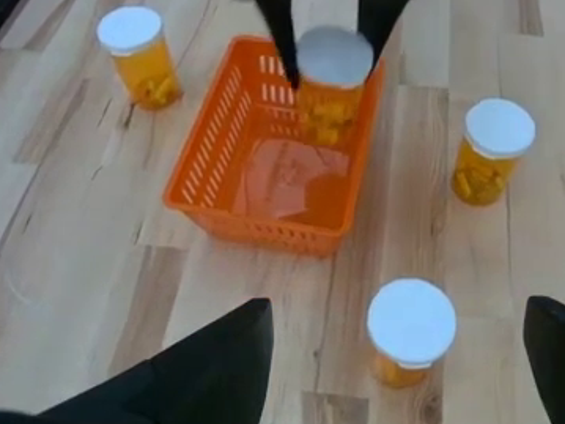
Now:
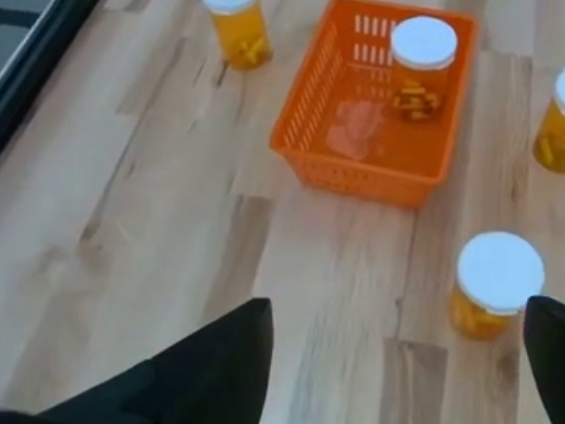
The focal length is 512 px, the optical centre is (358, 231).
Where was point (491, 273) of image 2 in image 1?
[401, 324]
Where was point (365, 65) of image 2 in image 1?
[275, 106]
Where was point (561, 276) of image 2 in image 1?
[482, 313]
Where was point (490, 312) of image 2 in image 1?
[402, 366]
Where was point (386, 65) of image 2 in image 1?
[296, 105]
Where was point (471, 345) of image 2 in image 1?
[393, 394]
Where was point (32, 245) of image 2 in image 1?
out of view
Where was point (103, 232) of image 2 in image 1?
out of view
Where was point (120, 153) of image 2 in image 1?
[15, 205]
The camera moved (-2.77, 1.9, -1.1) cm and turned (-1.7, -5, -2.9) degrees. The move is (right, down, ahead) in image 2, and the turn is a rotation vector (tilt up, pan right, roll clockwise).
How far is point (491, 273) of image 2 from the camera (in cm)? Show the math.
Same point in image 1: (401, 324)
Lens distortion: small
Without the rotation = (401, 324) rotated by (1.7, 5, 2.9) degrees = (442, 313)
Parallax in x = 442 - 491 = -49 px
Pixels from centre = 442 - 358 = 84 px
Depth = (focal length * move right - pixels from centre * move ahead) / parallax = (512 * (-2.77) - 84 * (-1.1)) / (-49) = (-1418.24 - (-92.4)) / (-49) = -1325.84 / (-49) = 27.1 cm
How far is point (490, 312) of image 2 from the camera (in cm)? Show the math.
Same point in image 1: (402, 366)
Lens distortion: small
Without the rotation = (402, 366) rotated by (1.7, 5, 2.9) degrees = (440, 354)
Parallax in x = 440 - 490 = -50 px
Pixels from centre = 440 - 358 = 82 px
Depth = (focal length * move right - pixels from centre * move ahead) / parallax = (512 * (-2.77) - 82 * (-1.1)) / (-50) = (-1418.24 - (-90.2)) / (-50) = -1328.04 / (-50) = 26.6 cm
